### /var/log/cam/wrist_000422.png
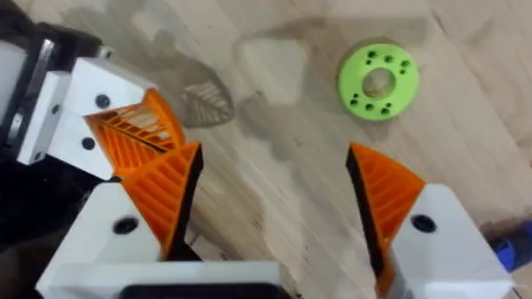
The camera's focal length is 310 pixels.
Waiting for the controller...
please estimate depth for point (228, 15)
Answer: In this image, the depth of point (228, 15) is roughly 14.5 in.
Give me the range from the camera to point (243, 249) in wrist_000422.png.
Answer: From the lens, point (243, 249) in wrist_000422.png is about 19.0 in away.
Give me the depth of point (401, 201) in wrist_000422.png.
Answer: The distance from the camera to point (401, 201) in wrist_000422.png is 5.4 in.
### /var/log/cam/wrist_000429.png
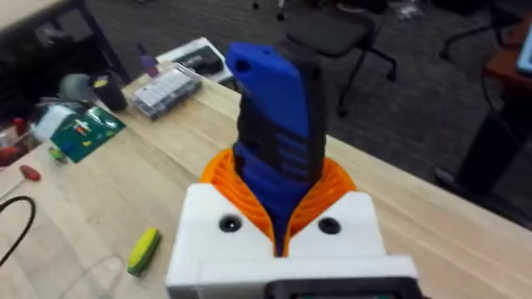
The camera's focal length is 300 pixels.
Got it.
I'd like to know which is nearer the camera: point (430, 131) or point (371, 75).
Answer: Between point (430, 131) and point (371, 75), the one closer to the camera is point (430, 131).
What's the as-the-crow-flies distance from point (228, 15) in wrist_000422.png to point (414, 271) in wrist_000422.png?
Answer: In the real scene, point (228, 15) in wrist_000422.png and point (414, 271) in wrist_000422.png are separated by 13.6 in, point to point.
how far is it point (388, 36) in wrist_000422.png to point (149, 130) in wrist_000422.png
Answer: The straight-line distance between point (388, 36) in wrist_000422.png and point (149, 130) in wrist_000422.png is 11.1 in.
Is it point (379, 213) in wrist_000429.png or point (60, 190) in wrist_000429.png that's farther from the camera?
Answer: From the camera's viewpoint, the farther of point (379, 213) in wrist_000429.png and point (60, 190) in wrist_000429.png is point (60, 190) in wrist_000429.png.
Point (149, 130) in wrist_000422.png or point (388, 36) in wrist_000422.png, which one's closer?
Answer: Of the two, point (388, 36) in wrist_000422.png and point (149, 130) in wrist_000422.png, the one nearest the camera is point (149, 130) in wrist_000422.png.
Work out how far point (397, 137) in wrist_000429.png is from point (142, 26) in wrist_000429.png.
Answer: Point (397, 137) in wrist_000429.png and point (142, 26) in wrist_000429.png sit about 111.1 in from each other.
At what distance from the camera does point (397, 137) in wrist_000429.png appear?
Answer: The camera depth at point (397, 137) in wrist_000429.png is 70.6 in.
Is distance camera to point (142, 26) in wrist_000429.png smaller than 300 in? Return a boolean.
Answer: True
